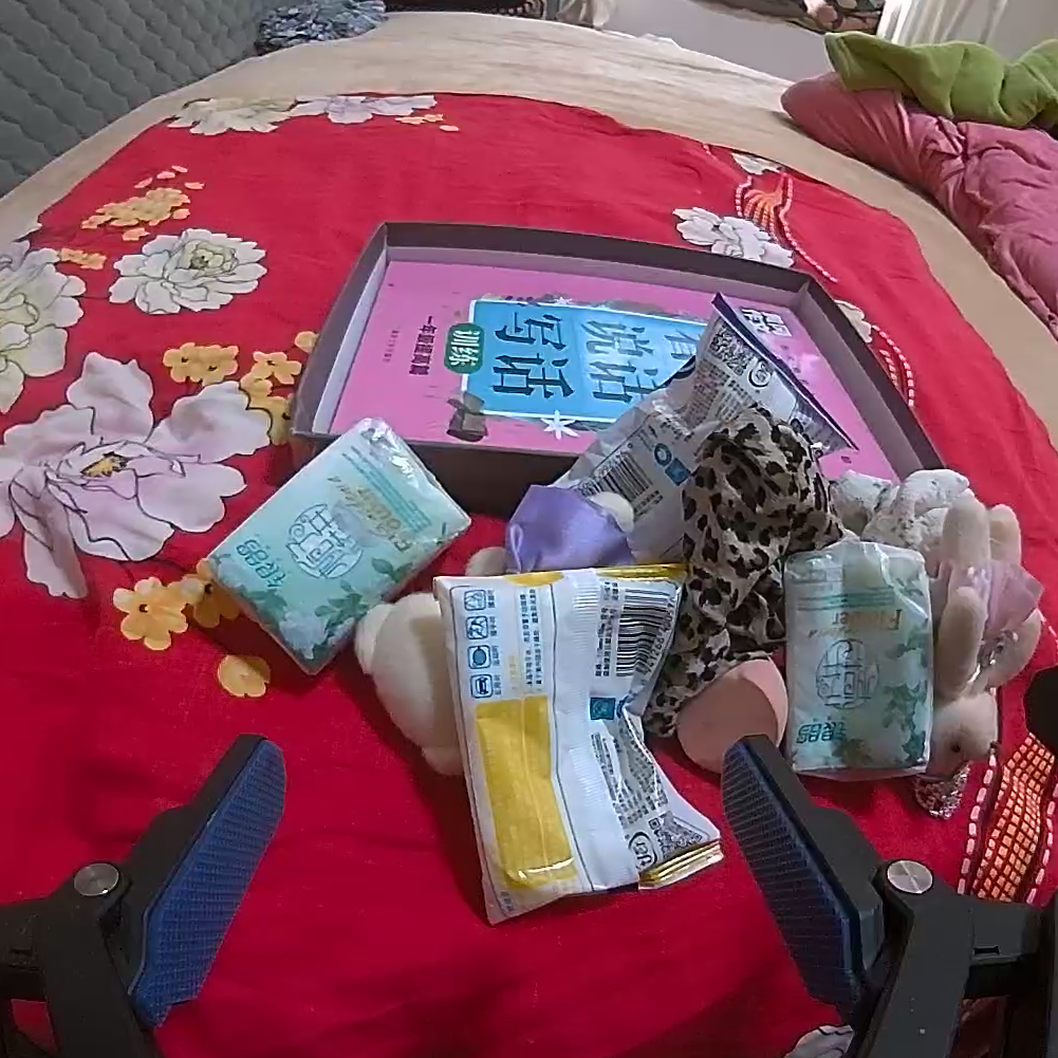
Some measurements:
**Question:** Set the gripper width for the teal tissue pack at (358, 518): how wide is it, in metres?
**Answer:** Somewhere near 0.052 metres.

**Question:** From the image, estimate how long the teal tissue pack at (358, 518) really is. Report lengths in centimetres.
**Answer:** It's 7.6 centimetres long.

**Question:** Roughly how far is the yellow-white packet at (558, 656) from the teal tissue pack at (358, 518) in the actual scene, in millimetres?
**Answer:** About 79 millimetres, straight-line.

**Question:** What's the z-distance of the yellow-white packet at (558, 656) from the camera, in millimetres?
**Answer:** 185 millimetres from the camera.

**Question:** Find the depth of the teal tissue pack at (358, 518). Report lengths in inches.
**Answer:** It's roughly 8.3 inches from the lens.

